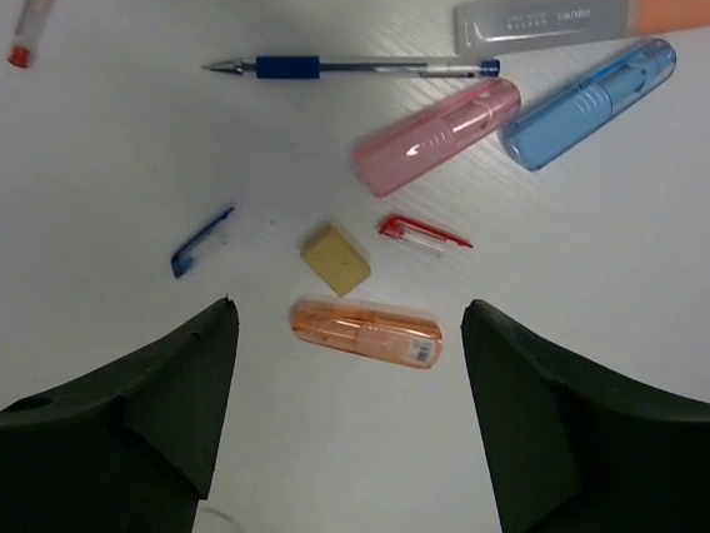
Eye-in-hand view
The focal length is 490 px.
[request] How far are the pincers' tips from the pink marker @ 413,148? In cm, please. No need to be exact. Tell me briefly.
[reply] I'd put it at 11 centimetres.
[request] how much do we shift the wrist sideways to center the fingers on the red pen @ 38,1
In cm, please. No need to be exact. Tell me briefly.
[reply] 14 centimetres to the left.
[request] Work out how far the gripper fingertips are from the beige eraser. In cm, please. No need to be exact. Tell me briefly.
[reply] Around 11 centimetres, I'd say.
